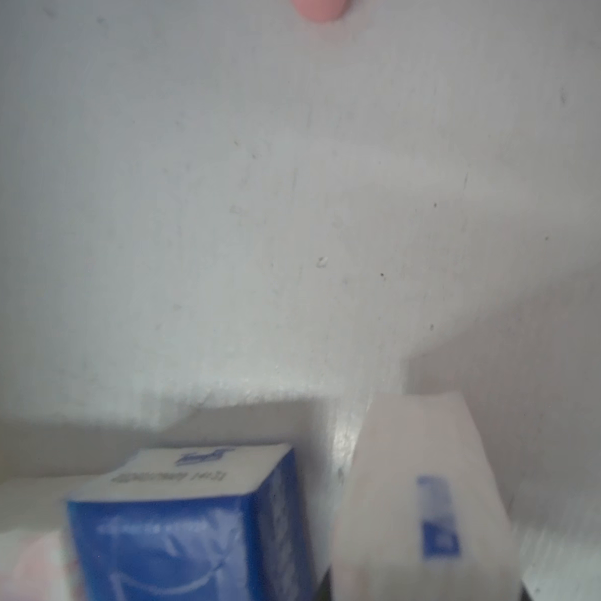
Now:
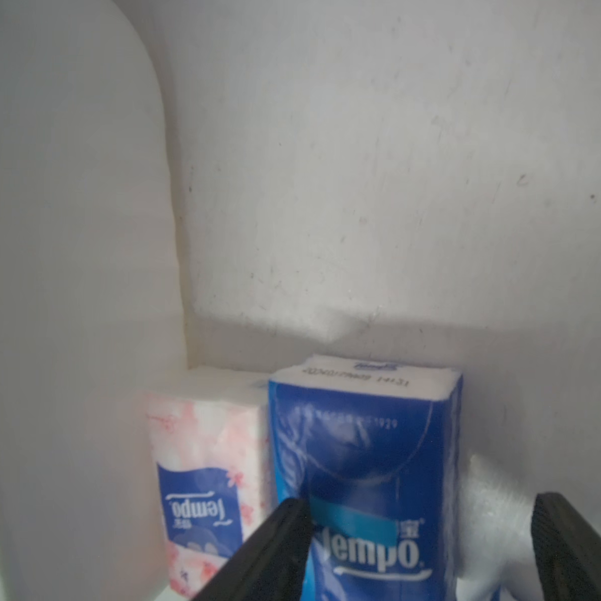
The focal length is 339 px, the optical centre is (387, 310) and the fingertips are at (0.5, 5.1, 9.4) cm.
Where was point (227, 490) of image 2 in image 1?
out of view
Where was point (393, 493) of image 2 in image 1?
[211, 596]
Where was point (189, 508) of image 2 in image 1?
out of view
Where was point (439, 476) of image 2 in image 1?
[257, 567]
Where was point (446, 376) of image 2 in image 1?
[270, 458]
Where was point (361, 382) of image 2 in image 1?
[173, 484]
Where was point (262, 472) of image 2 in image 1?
[74, 598]
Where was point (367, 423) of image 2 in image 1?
[175, 529]
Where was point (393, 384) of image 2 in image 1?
[206, 481]
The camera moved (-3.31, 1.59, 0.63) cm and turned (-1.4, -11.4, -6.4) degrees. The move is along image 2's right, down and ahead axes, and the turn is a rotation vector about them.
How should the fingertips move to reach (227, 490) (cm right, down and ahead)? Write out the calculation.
Match in image 1: out of view, so can't triangulate
Depth: about 10.2 cm
Right of the camera: about -4.8 cm
Down from the camera: about 5.1 cm
Offset = (right, down, depth) - fingertips = (-4.8, 5.1, 10.2) - (0.5, 5.1, 9.4) = (-5.3, 0.0, 0.8) cm
Would closing now pinch that exact spot? no
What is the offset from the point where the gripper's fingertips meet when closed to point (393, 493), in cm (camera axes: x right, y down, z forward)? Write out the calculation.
Match in image 1: (211, 596)
Lens distortion: small
Corrected for the turn = (211, 596) rotated by (1.4, 11.4, 6.4) degrees = (265, 544)
Disparity in x = 265 - 393 = -128 px
Pixels from centre = 265 - 387 = -122 px
Depth = (focal length * move right - pixels from centre * move ahead) / disparity = (339 * (-3.31) - (-122) * 0.63) / (-128) = (-1122.09 - (-76.86)) / (-128) = -1045.23 / (-128) = 8.2 cm
Right of the camera: about 0.1 cm
Down from the camera: about 4.1 cm
Offset = (right, down, depth) - fingertips = (0.1, 4.1, 8.2) - (0.5, 5.1, 9.4) = (-0.4, -1.0, -1.2) cm
Would closing now pinch that exact spot? maybe
